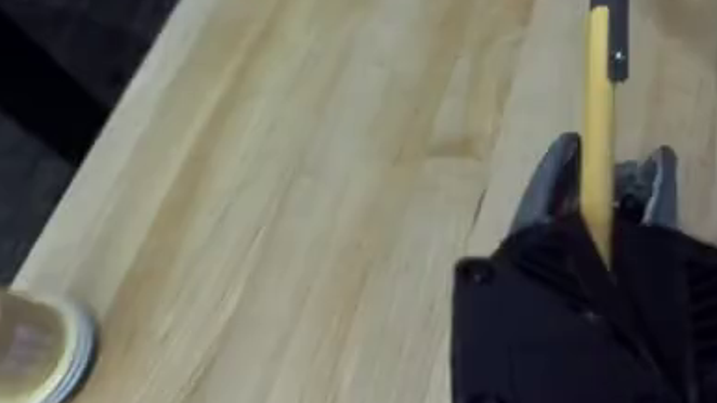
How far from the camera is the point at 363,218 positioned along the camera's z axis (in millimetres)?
446

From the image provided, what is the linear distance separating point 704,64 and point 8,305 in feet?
1.477

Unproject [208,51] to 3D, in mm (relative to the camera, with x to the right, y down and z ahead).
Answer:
(-121, -124, 570)

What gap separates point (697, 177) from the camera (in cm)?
38.6

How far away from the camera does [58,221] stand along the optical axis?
52.8cm

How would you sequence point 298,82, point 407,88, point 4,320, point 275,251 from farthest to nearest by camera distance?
point 298,82 → point 407,88 → point 275,251 → point 4,320

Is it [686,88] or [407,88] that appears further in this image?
[407,88]

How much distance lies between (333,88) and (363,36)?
0.052 metres

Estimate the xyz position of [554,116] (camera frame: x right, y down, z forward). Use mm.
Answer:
(131, -57, 437)

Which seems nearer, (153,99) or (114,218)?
(114,218)

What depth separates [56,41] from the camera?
6.566 ft

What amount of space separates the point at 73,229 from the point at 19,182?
4.909 ft

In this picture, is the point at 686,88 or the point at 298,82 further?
the point at 298,82

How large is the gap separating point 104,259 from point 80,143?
1.180 m

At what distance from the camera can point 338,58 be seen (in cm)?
52.2

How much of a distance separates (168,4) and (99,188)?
154.7 centimetres

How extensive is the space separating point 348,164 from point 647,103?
204mm

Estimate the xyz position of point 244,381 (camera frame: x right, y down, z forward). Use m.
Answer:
(-0.067, 0.107, 0.418)

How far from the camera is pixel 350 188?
1.512 feet

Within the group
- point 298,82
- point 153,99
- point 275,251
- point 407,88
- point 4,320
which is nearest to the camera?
point 4,320

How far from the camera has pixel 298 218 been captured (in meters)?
0.462

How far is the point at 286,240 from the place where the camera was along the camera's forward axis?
0.457m

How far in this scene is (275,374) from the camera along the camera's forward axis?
1.356 ft
